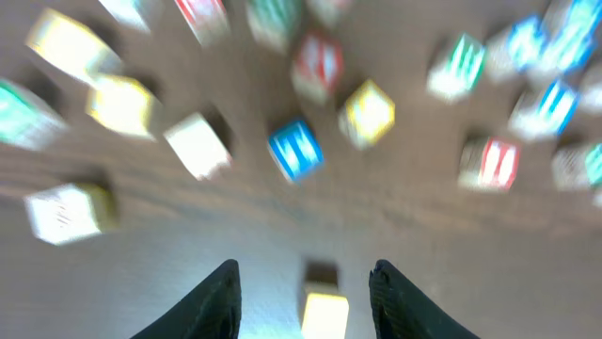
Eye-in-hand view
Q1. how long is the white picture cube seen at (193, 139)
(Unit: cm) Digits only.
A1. 5.0

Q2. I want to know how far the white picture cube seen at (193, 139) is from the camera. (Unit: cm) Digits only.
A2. 21.4

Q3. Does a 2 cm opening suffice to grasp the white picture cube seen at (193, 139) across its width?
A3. No.

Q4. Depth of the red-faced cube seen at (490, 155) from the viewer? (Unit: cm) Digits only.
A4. 24.6

